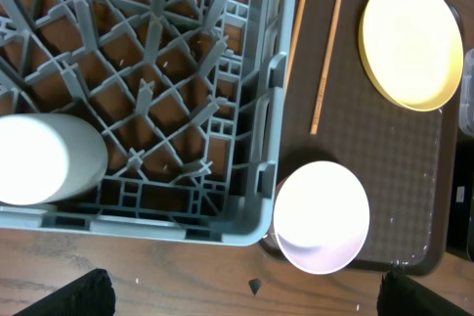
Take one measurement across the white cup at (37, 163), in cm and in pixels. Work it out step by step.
Actual span ≈ 5.7 cm
Edge pixels: (35, 113), (39, 202)
Apparent span = √((39 − 35)² + (202 − 113)²) = 89 px
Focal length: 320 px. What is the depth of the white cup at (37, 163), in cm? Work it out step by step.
Depth = focal length × actual span ÷ apparent span = 320 × 5.7 ÷ 89 = 20.5 cm
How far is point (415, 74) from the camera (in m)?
0.450
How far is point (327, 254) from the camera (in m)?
0.364
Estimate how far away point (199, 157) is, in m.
0.332
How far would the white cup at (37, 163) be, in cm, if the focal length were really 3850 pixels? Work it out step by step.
Depth = focal length × actual span ÷ apparent span = 3850 × 5.7 ÷ 89 = 246.6 cm
